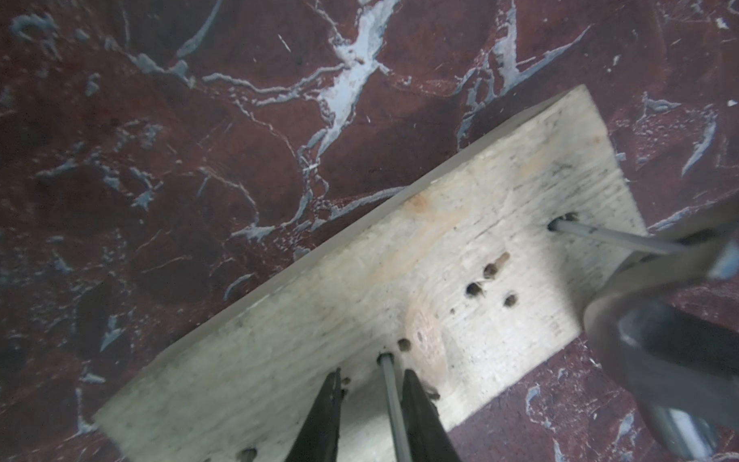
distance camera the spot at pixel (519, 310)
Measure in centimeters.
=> It's roughly 10.3 cm from the lens.
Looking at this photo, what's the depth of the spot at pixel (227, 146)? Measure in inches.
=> Around 4.9 in.
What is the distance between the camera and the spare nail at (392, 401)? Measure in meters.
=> Close to 0.086 m.
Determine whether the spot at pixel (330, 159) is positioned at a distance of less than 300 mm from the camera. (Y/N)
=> Y
